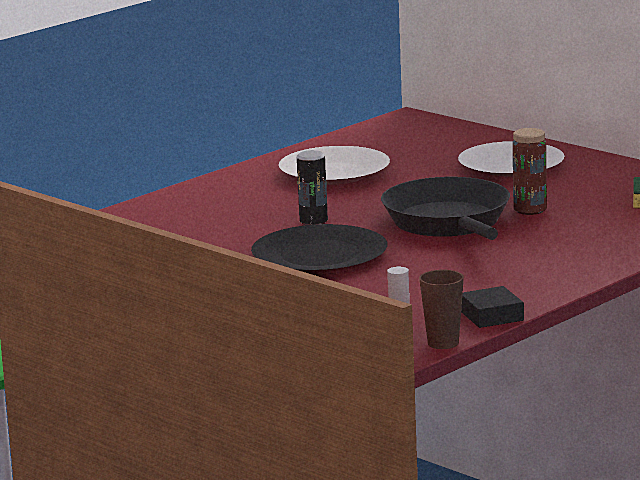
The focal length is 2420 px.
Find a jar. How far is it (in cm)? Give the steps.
Position in the image: (529, 171)
Edges: (528, 128), (530, 214)
Apparent size = √((530 − 528)² + (214 − 128)²) = 86 px
Real size ≈ 16.0 cm
Depth = focal length × real size ÷ apparent size = 2420 × 16.0 ÷ 86 = 450.2 cm
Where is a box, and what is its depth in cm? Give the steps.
Position in the image: (492, 306)
Edges: (461, 311), (522, 301)
Apparent size = √((522 − 461)² + (311 − 301)²) = 62 px
Real size ≈ 10.7 cm
Depth = focal length × real size ÷ apparent size = 2420 × 10.7 ÷ 62 = 417.6 cm
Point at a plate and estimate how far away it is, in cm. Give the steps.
Position in the image: (320, 246)
Edges: (252, 247), (386, 247)
Apparent size = 386 − 252 = 134 px
Real size ≈ 24.2 cm
Depth = focal length × real size ÷ apparent size = 2420 × 24.2 ÷ 134 = 437.0 cm
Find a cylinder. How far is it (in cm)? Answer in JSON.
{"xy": [398, 284], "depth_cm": 403.4}
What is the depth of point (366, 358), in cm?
383.6
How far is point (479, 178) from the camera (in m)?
4.728
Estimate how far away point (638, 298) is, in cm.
489.9
